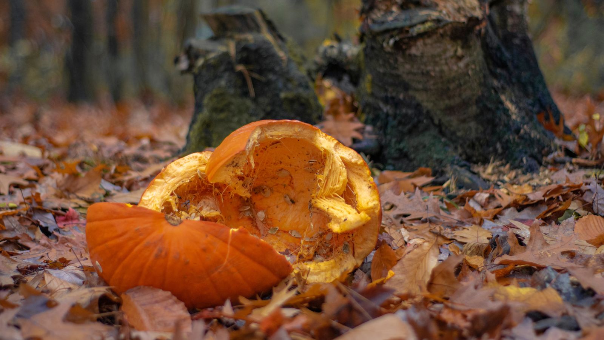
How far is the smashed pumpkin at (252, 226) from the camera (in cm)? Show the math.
Opposite edges: (87, 248), (377, 187)
Physical size ≈ 36.7 cm
Apparent size = √((377 - 87)² + (248 - 187)²) = 296 px
Focal length ≈ 1090 px
Depth = focal length × physical size / apparent size = 1090 × 36.7 / 296 = 135.1 cm
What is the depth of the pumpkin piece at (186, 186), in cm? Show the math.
Opposite edges: (138, 203), (218, 203)
Physical size ≈ 9.9 cm
Apparent size = 218 - 138 = 80 px
Depth = focal length × physical size / apparent size = 1090 × 9.9 / 80 = 134.9 cm
